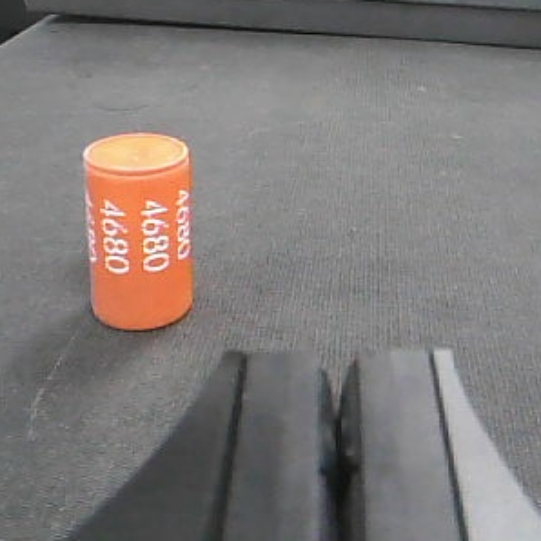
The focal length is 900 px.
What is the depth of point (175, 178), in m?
0.39
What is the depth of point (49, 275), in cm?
44.7
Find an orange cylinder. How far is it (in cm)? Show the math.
Position in the image: (137, 171)
Endpoints: (136, 133), (143, 329)
Size in pixels = √((143 − 136)² + (329 − 133)²) = 196 px
Real size ≈ 8.8 cm
Distance = focal length × real size / size in pixels = 900 × 8.8 / 196 = 40.4 cm
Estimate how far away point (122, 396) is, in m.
0.36
